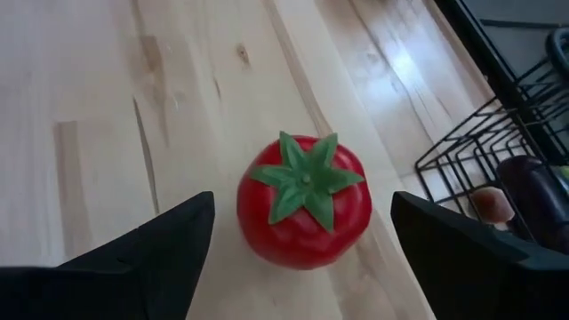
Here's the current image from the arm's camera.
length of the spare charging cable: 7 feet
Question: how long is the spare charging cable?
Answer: 7 feet

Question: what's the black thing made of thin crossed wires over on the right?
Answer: it's a wire basket.

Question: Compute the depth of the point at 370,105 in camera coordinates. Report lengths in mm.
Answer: The point at 370,105 sits 251 mm from the camera.

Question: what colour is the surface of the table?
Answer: it's a light tan wood colour.

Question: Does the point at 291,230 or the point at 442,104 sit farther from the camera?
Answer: Given the point at 291,230 and the point at 442,104, the farther one from the lens is the point at 442,104.

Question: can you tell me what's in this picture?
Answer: a red tomato with a green leafy top sits on a light wooden table between two black gripper fingers, with a black wire basket holding a few items off to the right.

